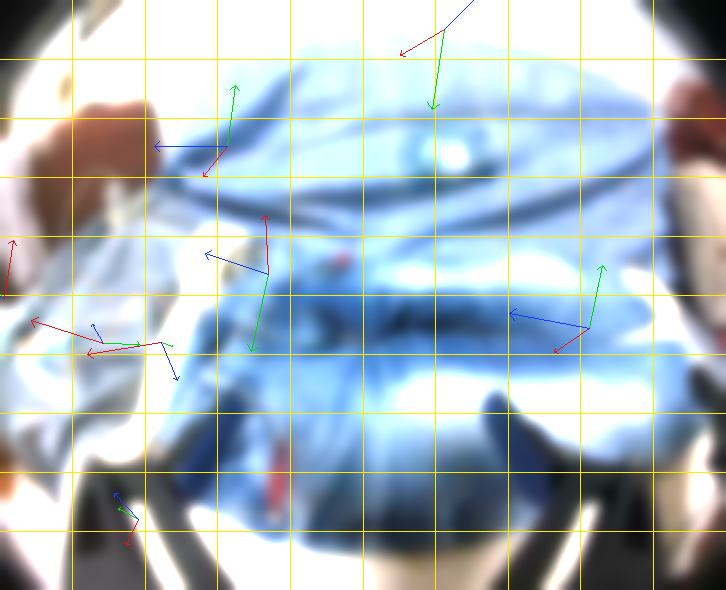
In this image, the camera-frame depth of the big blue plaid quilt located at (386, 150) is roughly 14.9 inches.
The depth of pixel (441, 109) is 13.6 inches.
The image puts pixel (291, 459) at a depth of 6.5 inches.
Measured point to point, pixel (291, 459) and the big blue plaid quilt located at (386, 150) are 16.4 inches apart.
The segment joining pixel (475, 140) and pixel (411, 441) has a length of 16.7 inches.
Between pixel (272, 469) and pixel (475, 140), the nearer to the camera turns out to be pixel (272, 469).
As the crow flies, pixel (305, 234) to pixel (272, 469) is 13.9 inches.
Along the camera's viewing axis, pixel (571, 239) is 13.8 inches out.
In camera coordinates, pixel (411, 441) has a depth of 7.4 inches.
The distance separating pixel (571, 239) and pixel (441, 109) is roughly 11.7 inches.
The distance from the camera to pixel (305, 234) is 16.8 inches.
